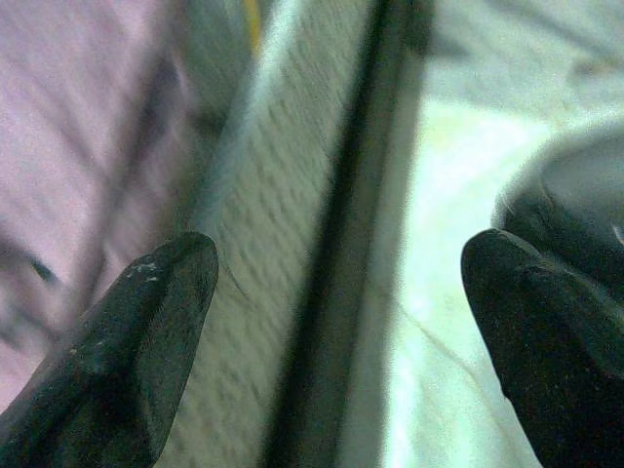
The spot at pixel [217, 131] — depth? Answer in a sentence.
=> From the lens, the spot at pixel [217, 131] is about 17.2 cm away.
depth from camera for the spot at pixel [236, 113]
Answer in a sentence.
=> Relative to the camera, the spot at pixel [236, 113] sits at a depth of 18.4 cm.
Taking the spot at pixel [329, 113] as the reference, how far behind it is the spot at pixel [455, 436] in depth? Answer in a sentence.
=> Relative to the camera, the spot at pixel [455, 436] is deeper than the spot at pixel [329, 113] by 12.4 cm.
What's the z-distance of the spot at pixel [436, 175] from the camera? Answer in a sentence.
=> The spot at pixel [436, 175] is at a depth of 55.9 cm.
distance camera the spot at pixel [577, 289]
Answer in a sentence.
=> The spot at pixel [577, 289] has a depth from the camera of 6.6 cm.
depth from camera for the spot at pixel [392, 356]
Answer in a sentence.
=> The distance from the camera to the spot at pixel [392, 356] is 48.0 cm.
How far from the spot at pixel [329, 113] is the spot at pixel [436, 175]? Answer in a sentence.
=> The distance separating the spot at pixel [436, 175] and the spot at pixel [329, 113] is roughly 29.8 cm.
